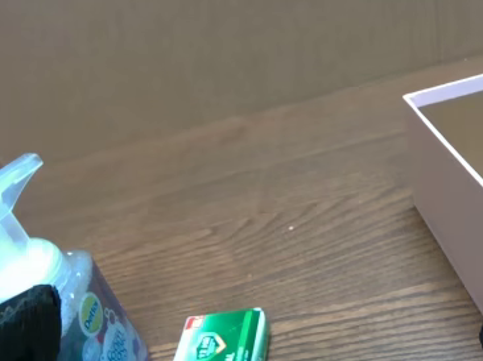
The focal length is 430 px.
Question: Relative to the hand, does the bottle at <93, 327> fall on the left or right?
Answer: left

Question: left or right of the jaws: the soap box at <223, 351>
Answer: left

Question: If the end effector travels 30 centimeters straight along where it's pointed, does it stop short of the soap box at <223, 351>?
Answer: no

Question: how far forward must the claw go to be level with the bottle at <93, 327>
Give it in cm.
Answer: 9.6

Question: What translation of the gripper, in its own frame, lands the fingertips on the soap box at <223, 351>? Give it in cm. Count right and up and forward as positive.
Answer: -3.1, -14.5, 10.8

